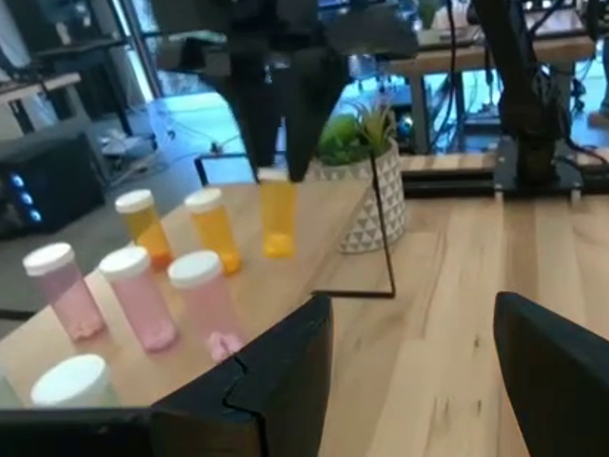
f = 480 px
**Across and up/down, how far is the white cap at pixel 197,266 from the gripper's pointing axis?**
Left: 10.0 cm and down: 4.7 cm.

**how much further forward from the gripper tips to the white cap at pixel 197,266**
Roughly 13.1 cm.

